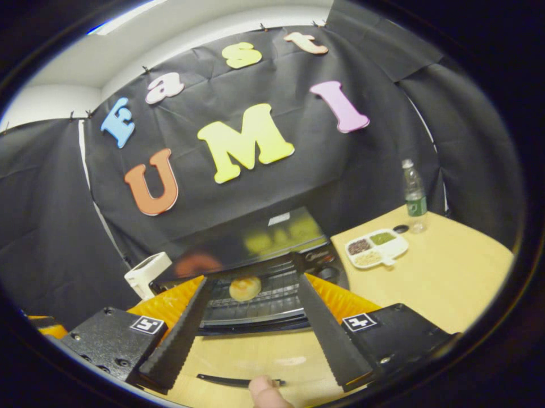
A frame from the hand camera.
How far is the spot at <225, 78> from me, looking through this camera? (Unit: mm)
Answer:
665 millimeters.
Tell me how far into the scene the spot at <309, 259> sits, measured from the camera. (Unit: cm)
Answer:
24.0 centimeters.
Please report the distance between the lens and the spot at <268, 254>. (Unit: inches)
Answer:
10.3 inches.
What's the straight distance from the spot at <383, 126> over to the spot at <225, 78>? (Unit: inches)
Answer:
31.3 inches.
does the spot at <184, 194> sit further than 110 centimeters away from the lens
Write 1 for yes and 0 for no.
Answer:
0
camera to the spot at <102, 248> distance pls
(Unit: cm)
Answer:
61.5 centimeters.
